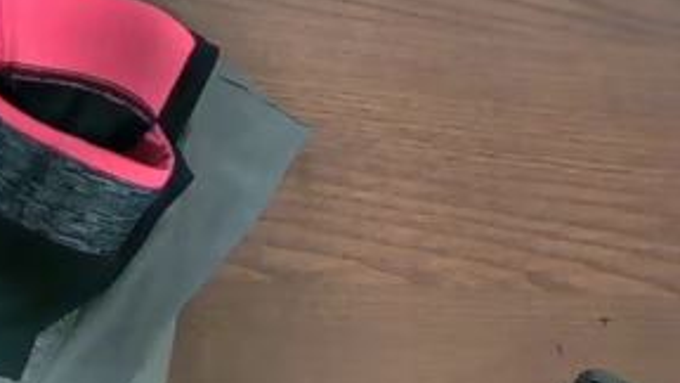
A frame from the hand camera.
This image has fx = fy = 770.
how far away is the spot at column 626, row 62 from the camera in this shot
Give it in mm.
Around 614 mm.
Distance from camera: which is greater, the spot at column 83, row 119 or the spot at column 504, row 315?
The spot at column 504, row 315, by depth.
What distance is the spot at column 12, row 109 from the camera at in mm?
The depth is 312 mm.
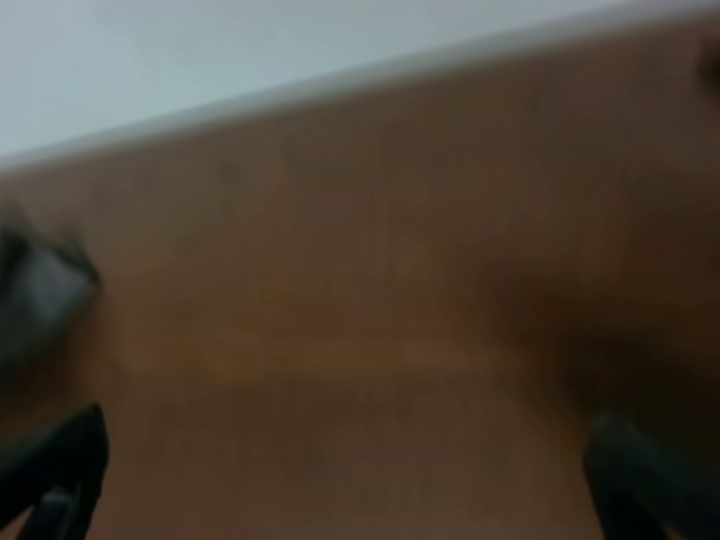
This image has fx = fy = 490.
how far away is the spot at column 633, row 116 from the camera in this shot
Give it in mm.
Around 382 mm.
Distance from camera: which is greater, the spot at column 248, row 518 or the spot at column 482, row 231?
The spot at column 482, row 231, by depth.
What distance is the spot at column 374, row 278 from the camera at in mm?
The depth is 386 mm.
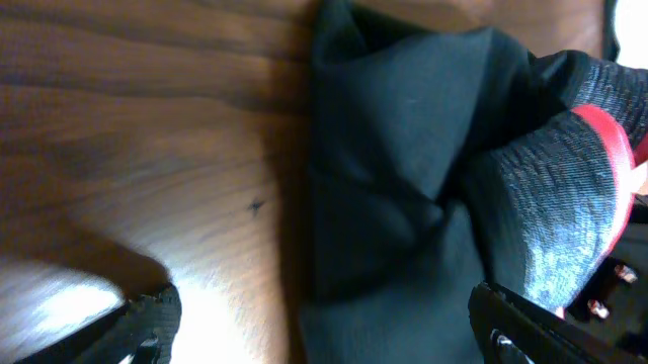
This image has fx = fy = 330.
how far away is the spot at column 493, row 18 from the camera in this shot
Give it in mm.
Around 210 mm.
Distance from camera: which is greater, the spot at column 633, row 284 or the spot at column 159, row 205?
The spot at column 633, row 284, by depth.
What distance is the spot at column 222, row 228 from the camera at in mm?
The depth is 105 mm.
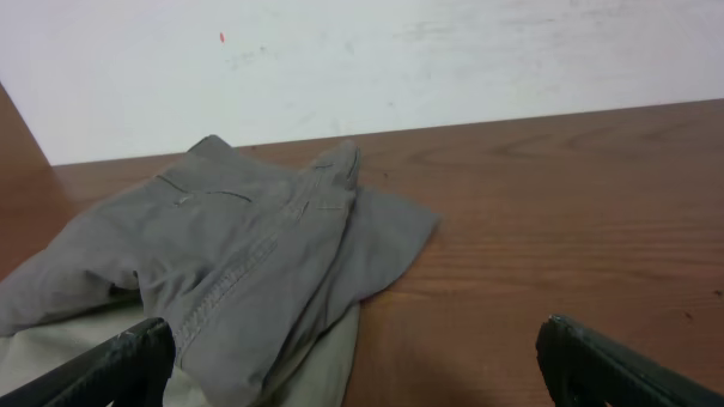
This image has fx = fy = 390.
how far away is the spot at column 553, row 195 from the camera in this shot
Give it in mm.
Around 427 mm.
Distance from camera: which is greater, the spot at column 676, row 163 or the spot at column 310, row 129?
The spot at column 310, row 129, by depth.
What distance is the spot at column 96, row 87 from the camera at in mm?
The depth is 573 mm.
